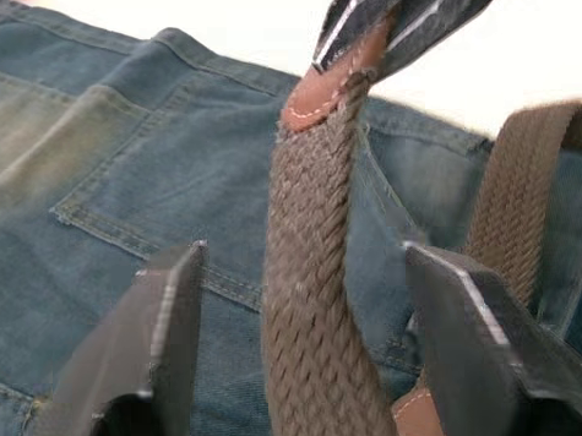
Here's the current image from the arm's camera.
**Between pixel (294,349) and pixel (560,283), which is further from where the shot was taken? Reply in plain English.**
That's pixel (560,283).

**Depth estimate for pixel (87,153), please. Answer in cm. Reply in plain English.**
I'd say 28.3 centimetres.

**How much distance separates the camera from pixel (22,97) in cm? Reply in plain English.**
Around 32.0 centimetres.

**Estimate the distance between the camera and pixel (69,81). Answer in cm. Reply in plain English.**
Pixel (69,81) sits about 32.8 centimetres away.

**Is it pixel (483,254) or pixel (373,37) that's farther from the camera? Reply in plain English.**
Pixel (483,254), by depth.

